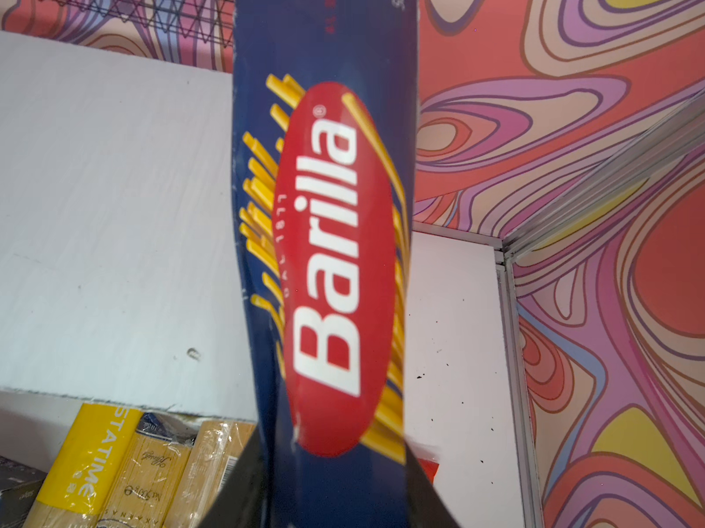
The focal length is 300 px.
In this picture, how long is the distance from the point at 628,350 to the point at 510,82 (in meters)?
0.361

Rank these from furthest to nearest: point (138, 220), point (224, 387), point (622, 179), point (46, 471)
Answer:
point (622, 179), point (46, 471), point (138, 220), point (224, 387)

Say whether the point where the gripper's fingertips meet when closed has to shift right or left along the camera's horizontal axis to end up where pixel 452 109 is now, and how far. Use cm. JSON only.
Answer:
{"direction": "right", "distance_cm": 14.8}

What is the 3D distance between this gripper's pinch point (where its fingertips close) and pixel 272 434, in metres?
0.032

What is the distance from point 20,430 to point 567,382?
0.801m

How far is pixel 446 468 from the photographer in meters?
0.458

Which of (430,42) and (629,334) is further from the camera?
(629,334)

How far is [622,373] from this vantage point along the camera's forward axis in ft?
1.416

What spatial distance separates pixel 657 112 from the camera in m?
0.410

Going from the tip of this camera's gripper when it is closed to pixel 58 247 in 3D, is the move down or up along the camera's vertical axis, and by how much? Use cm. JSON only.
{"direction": "up", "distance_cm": 5.8}

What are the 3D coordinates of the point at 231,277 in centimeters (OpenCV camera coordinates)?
(-6.3, 0.7, 14.6)

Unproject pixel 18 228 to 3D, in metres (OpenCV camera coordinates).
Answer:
(-0.169, -0.017, 0.132)

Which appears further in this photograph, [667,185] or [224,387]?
[667,185]

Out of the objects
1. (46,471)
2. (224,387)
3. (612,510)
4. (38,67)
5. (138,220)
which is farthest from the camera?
(612,510)

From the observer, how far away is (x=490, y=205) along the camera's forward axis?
23.08 inches

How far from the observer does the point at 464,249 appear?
0.619m

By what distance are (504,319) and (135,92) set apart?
0.624 m

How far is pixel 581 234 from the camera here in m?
0.531

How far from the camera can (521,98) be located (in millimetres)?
407

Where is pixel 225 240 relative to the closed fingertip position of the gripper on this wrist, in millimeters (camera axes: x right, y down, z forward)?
(-57, -62, 59)

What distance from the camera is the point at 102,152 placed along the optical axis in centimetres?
15.7

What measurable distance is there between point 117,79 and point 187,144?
0.235 ft

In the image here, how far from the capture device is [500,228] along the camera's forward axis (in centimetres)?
64.0

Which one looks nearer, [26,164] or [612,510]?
[26,164]

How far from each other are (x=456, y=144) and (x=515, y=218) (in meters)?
0.223

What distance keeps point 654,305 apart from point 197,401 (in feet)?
1.727

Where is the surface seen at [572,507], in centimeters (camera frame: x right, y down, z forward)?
(31.3, 32.8, 46.4)
